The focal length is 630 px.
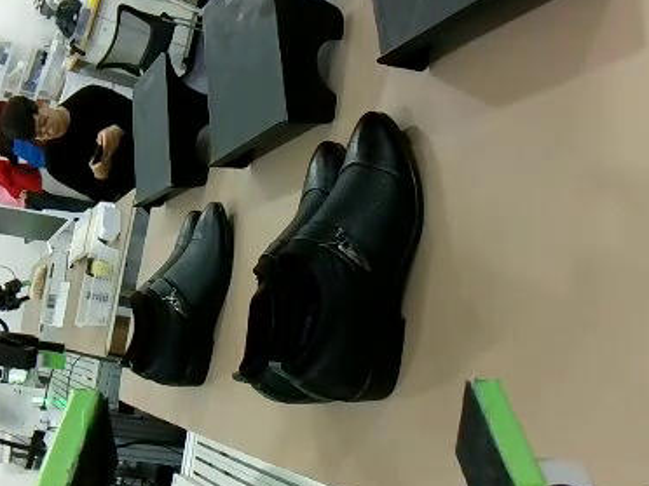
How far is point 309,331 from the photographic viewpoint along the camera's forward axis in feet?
1.675

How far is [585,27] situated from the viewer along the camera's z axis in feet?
1.389

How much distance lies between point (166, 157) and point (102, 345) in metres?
1.224

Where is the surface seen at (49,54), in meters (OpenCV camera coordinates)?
(-2.445, -1.699, 5.105)

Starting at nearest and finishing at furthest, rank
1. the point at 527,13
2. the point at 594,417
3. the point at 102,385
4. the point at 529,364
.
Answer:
1. the point at 594,417
2. the point at 529,364
3. the point at 527,13
4. the point at 102,385

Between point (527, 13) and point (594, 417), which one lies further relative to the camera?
point (527, 13)

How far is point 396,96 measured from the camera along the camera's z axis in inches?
24.38

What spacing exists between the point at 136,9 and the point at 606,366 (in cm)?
475.5

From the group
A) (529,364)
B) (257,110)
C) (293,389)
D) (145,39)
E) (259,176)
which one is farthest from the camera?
(145,39)

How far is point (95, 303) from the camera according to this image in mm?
2186

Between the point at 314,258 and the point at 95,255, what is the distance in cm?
194.7

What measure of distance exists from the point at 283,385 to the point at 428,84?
309 millimetres

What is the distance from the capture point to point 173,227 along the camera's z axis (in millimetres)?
1143

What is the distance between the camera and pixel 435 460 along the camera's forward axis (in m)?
0.460

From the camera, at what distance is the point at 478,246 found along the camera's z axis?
0.479m

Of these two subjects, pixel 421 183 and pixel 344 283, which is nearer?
pixel 344 283

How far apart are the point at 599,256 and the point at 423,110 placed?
0.252 m

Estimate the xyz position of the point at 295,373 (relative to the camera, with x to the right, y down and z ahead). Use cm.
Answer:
(-2.2, 10.5, 50.0)

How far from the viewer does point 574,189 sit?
41.0 centimetres

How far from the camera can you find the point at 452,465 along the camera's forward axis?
0.443 meters

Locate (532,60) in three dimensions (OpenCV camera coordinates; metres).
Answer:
(0.167, -0.143, 0.468)

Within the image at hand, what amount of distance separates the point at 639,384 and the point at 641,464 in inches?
1.86

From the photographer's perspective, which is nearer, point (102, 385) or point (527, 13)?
point (527, 13)
